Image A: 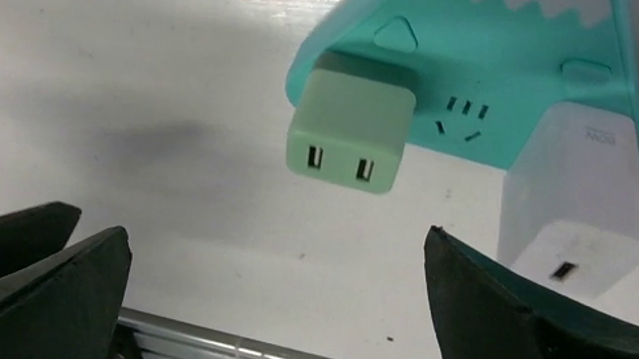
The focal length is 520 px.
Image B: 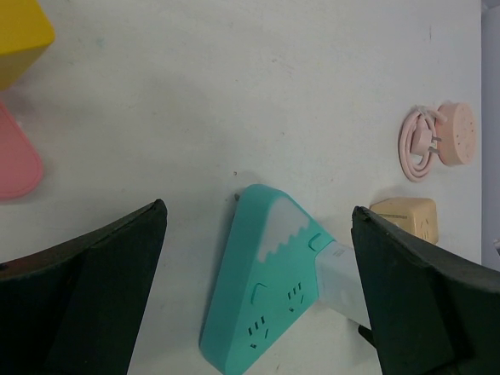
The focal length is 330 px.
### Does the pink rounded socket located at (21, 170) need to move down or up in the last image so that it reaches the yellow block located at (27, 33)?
up

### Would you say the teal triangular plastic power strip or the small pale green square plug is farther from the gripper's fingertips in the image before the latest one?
teal triangular plastic power strip

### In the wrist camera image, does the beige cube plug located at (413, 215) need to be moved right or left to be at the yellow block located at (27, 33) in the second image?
left

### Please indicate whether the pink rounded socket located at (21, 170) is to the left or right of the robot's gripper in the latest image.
left

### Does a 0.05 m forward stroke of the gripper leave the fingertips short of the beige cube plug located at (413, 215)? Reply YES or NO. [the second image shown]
YES

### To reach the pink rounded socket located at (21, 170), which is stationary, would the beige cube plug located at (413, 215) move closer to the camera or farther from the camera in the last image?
closer

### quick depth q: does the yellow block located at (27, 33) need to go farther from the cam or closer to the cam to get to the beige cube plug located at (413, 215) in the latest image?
farther

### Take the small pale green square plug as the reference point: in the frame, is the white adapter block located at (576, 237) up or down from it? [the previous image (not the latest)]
down

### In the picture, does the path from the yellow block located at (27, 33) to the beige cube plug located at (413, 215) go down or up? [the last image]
down

